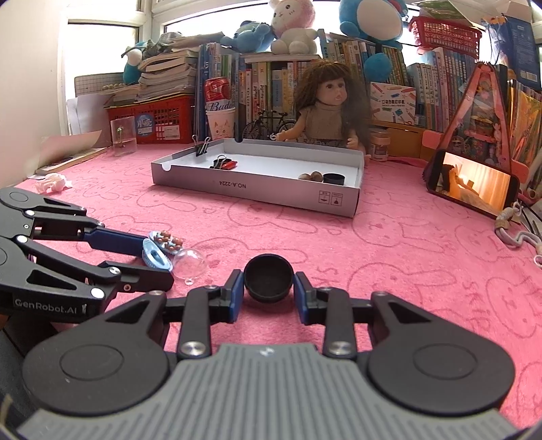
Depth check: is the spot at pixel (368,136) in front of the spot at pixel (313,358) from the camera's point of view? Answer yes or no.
no
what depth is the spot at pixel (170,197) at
0.323 meters
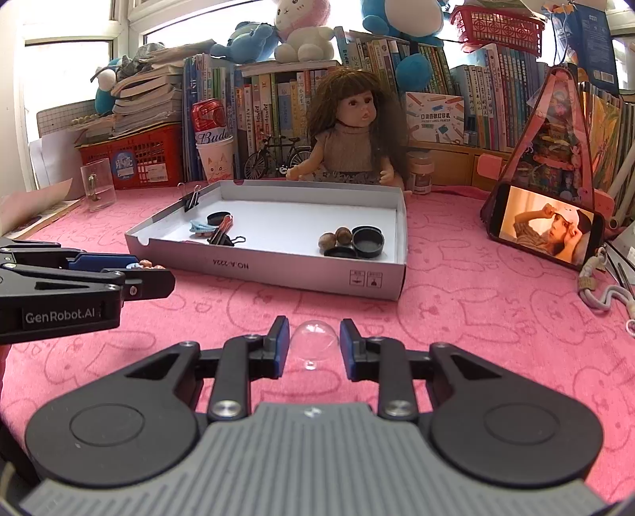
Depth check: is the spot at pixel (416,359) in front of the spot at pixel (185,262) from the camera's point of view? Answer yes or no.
yes
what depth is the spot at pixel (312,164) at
0.499 meters
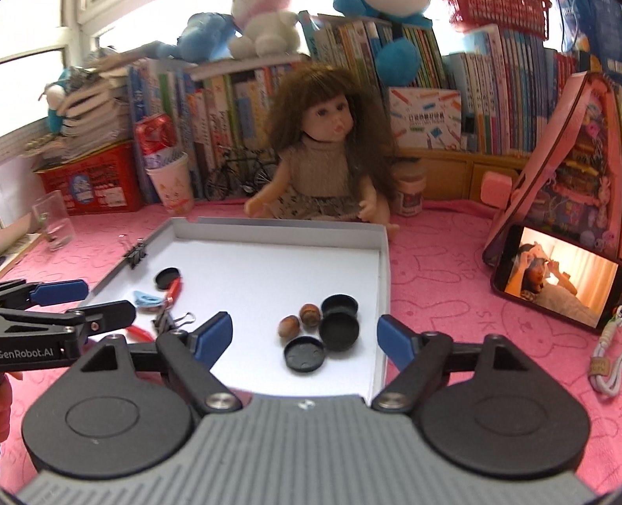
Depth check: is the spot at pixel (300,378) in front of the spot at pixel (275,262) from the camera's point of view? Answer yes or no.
yes
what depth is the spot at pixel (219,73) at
0.425 meters
